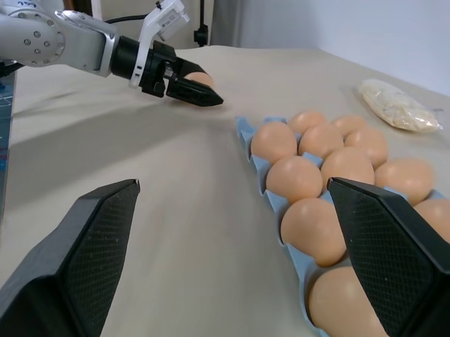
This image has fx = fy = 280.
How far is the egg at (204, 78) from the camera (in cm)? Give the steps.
True span ~ 3.4 cm
Endpoints: (190, 73), (213, 82)
Span in pixels = sqrt((213 - 190)**2 + (82 - 73)**2) = 25 px
Distance from the camera = focal length * true span / span in pixels = 280 * 3.4 / 25 = 38.1 cm
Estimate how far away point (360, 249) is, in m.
0.08
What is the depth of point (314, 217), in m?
0.18
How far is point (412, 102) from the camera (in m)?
0.42
